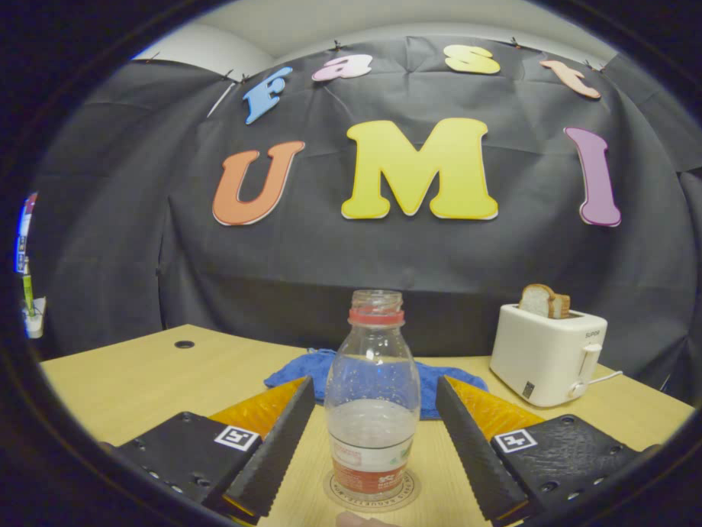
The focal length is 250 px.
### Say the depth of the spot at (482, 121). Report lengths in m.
0.457 m.

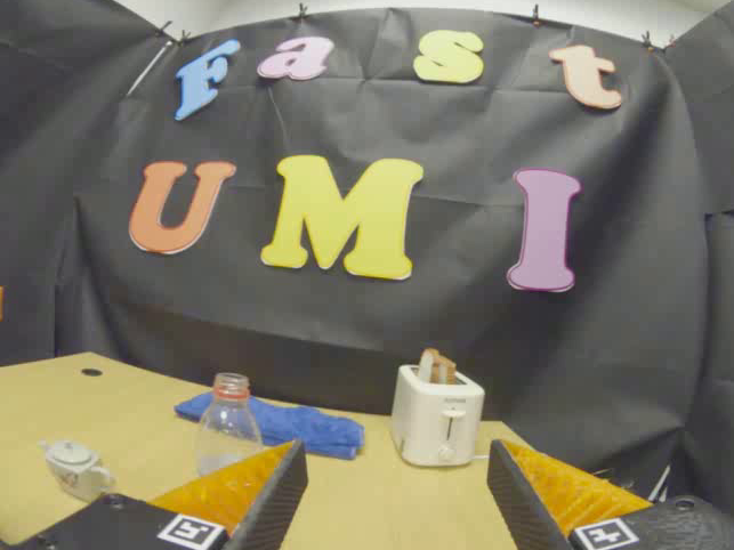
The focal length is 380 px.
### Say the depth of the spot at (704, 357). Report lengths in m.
0.511 m.

